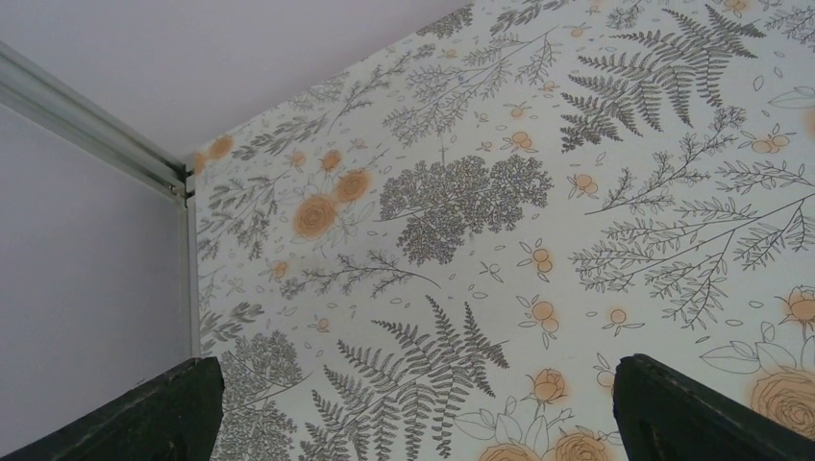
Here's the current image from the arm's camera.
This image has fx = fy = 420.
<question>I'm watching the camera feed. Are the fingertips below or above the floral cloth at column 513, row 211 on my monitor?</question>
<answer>below</answer>
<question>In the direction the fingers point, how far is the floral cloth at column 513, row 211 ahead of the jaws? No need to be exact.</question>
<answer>8 inches</answer>
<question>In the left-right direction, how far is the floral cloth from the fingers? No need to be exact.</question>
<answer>3 inches right</answer>
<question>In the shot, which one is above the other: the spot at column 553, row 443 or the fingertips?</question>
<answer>the fingertips</answer>
